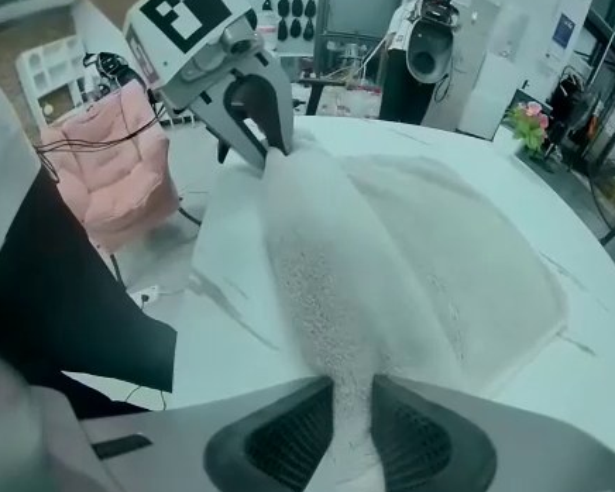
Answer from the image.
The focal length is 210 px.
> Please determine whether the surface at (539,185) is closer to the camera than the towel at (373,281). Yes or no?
No
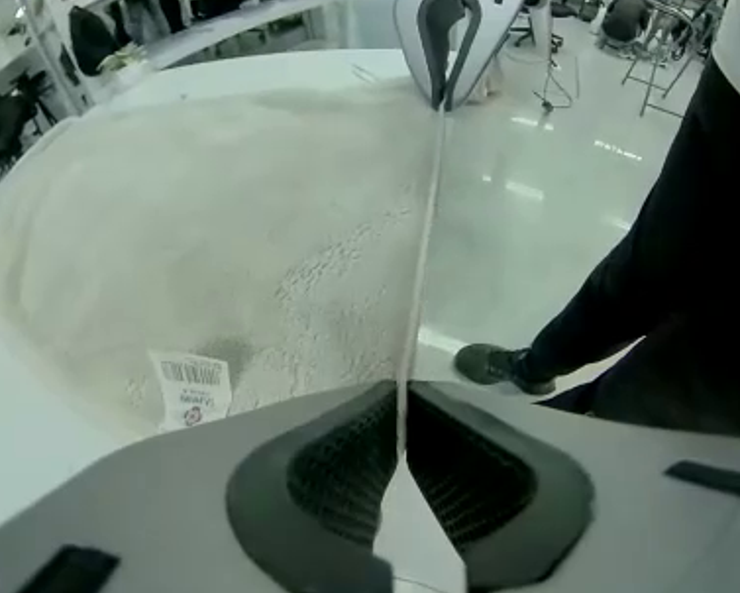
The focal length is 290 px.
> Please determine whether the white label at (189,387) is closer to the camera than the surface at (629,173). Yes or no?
Yes
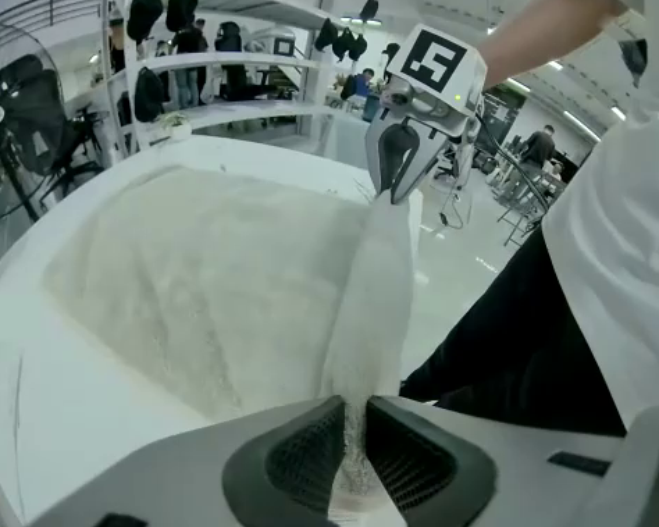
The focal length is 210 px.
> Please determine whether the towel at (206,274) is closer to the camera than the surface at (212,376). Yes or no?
No
